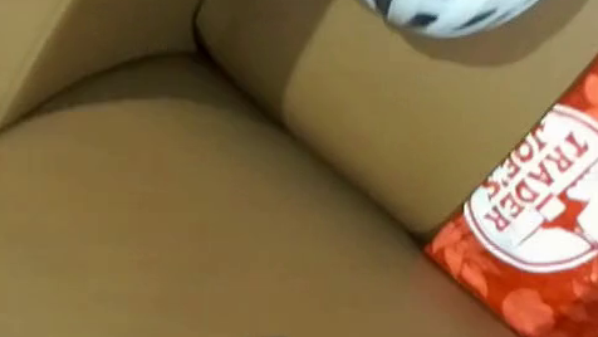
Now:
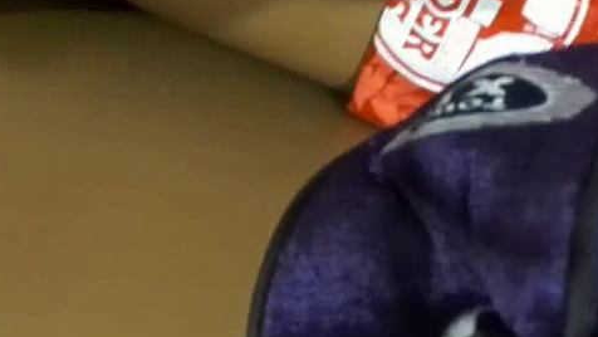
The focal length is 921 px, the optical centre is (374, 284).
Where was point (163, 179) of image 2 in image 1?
[296, 253]
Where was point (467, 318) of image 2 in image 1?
moved
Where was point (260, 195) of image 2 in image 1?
[358, 287]
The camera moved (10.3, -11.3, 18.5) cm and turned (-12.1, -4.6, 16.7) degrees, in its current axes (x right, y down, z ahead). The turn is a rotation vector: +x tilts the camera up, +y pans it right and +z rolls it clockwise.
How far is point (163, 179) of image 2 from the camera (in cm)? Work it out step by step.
In image 1: (296, 253)
Lens distortion: small
Without the rotation = (296, 253) rotated by (12.1, 4.6, -16.7) degrees = (334, 71)
Parallax in x = 334 - 163 = 171 px
Pixels from centre = 334 - 374 = -40 px
Depth = (focal length · move right - pixels from centre · move ahead) / parallax = (921 · 10.3 - (-40) · 18.5) / 171 = (9486.3 - (-740)) / 171 = 10226.3 / 171 = 59.8 cm
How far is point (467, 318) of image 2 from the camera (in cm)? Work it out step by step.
In image 1: it moved, so can't triangulate
Depth by eye ≈ 16.2 cm
